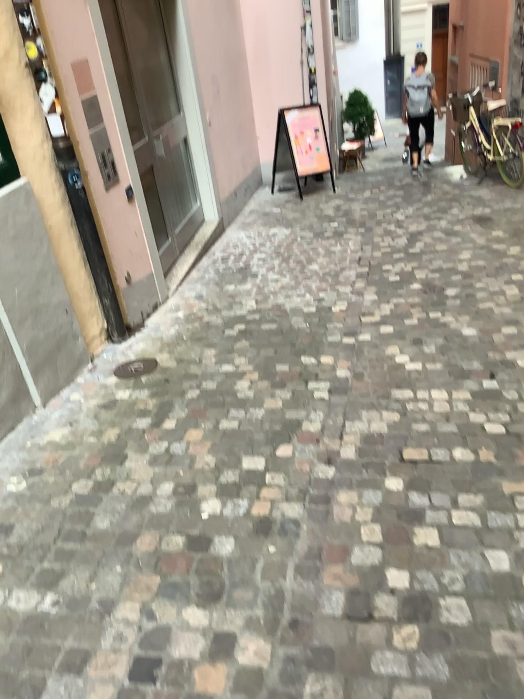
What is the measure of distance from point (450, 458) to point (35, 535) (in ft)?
5.25

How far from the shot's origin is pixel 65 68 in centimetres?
332

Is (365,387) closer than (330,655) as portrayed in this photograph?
No

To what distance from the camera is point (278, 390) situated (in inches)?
116

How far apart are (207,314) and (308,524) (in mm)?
2253

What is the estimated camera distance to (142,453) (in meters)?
2.52

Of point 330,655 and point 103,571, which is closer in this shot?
point 330,655

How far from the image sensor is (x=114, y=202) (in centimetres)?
384

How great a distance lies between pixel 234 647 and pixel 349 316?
97.0 inches

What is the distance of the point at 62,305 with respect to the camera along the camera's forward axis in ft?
10.7

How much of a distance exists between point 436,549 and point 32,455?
1728 millimetres

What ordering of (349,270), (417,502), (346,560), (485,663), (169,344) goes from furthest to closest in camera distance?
(349,270) → (169,344) → (417,502) → (346,560) → (485,663)

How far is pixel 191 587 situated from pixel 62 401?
5.10 ft

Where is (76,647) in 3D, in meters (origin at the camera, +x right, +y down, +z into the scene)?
(-0.52, 0.86, 1.64)

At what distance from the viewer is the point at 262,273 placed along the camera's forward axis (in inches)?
190

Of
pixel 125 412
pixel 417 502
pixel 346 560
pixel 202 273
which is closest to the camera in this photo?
pixel 346 560

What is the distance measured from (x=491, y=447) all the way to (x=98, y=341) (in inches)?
92.5

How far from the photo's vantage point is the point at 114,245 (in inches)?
152

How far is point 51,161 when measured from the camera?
3.20 m

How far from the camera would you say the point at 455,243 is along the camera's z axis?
16.4ft

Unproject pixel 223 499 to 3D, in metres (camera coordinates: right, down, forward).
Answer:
(-0.14, 0.60, 2.19)

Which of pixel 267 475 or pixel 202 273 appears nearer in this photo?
pixel 267 475

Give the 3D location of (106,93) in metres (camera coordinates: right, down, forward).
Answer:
(-0.98, -1.59, 3.69)
